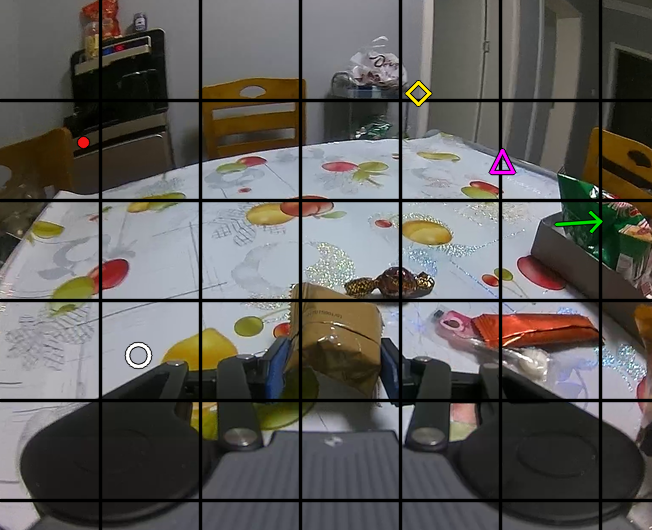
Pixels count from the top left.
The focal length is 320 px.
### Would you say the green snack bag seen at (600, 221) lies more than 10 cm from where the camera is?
Yes.

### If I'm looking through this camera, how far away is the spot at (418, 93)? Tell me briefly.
It's roughly 153.9 cm from the lens.

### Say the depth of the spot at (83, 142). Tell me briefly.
It's roughly 72.9 cm from the lens.

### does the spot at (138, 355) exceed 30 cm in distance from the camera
No.

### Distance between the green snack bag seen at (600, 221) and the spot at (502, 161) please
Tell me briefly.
It comes to 38.1 cm.

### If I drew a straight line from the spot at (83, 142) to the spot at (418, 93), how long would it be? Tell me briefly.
I get 162.2 cm.

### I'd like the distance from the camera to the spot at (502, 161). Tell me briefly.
52.3 cm, roughly.

